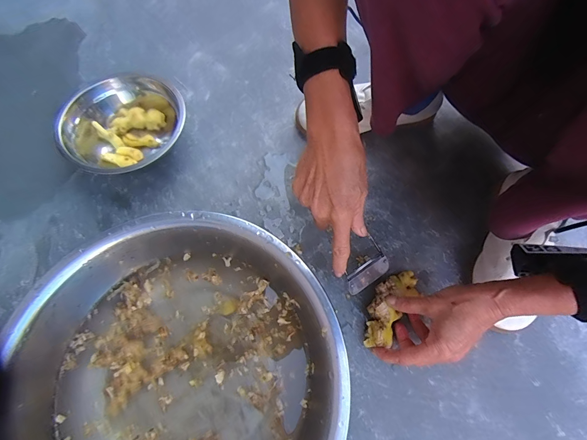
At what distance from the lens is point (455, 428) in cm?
35.1

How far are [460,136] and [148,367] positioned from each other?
0.550 metres

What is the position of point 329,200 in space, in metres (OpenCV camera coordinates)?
(0.036, -0.020, 0.310)

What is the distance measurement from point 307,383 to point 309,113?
0.940 ft

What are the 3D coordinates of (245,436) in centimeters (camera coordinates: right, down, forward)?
(-5.2, 23.3, 33.4)

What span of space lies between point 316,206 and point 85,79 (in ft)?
1.591

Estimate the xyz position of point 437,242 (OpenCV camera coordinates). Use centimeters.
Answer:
(20.3, 3.1, 43.6)

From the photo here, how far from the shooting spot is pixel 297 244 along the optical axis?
1.407 ft

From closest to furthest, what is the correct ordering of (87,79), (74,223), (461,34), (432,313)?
(461,34) < (432,313) < (74,223) < (87,79)

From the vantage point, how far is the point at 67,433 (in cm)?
31.4

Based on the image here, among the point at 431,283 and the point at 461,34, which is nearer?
the point at 461,34

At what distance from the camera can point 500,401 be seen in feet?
1.185

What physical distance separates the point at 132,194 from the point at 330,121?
1.034 ft

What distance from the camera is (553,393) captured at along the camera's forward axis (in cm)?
36.6

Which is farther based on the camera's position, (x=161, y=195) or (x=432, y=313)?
(x=161, y=195)

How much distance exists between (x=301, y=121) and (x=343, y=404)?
37.8 cm

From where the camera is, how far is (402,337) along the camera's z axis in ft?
1.229

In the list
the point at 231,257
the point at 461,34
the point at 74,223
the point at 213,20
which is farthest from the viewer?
the point at 213,20

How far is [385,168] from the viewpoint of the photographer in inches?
18.88

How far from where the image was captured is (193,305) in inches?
15.19

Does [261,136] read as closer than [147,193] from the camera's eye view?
No

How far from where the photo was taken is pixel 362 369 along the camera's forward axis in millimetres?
373

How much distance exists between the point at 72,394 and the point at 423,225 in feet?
1.548
